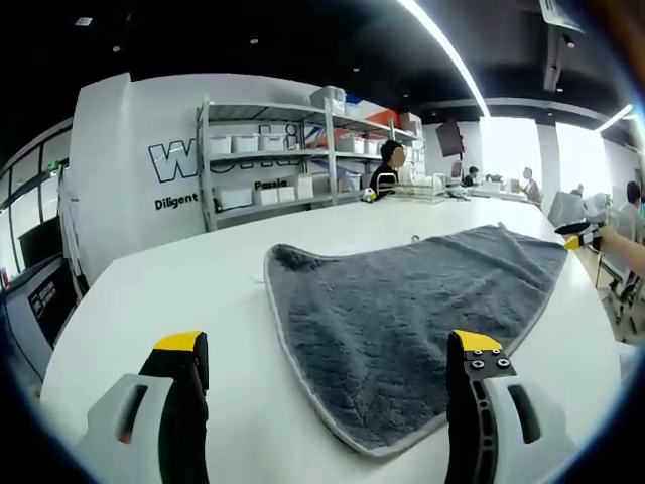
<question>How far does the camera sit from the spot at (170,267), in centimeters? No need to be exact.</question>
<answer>45 cm.</answer>
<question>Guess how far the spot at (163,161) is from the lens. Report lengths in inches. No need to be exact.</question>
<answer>Roughly 70 in.</answer>
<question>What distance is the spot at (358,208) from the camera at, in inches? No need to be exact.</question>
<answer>44 in, roughly.</answer>
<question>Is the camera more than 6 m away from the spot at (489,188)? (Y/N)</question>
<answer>N.</answer>
